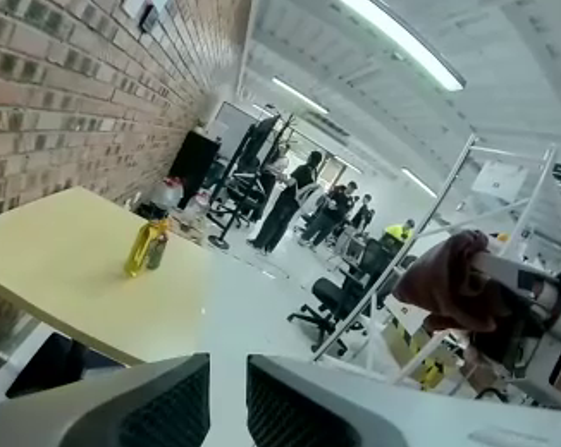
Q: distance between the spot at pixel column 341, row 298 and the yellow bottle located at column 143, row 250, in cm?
The straight-line distance between the spot at pixel column 341, row 298 and the yellow bottle located at column 143, row 250 is 202.0 centimetres.
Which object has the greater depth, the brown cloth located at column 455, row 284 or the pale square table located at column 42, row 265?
Between the pale square table located at column 42, row 265 and the brown cloth located at column 455, row 284, the one that lies farther from the camera is the pale square table.
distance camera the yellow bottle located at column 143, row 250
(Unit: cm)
The distance from the camera to the yellow bottle located at column 143, row 250 is 56.8 centimetres.
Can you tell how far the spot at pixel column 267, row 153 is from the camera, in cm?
The spot at pixel column 267, row 153 has a depth from the camera of 308.0 centimetres.
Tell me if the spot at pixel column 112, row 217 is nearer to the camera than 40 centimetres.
no
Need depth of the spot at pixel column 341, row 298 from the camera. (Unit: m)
The distance between the lens and the spot at pixel column 341, row 298 is 2.287 metres.
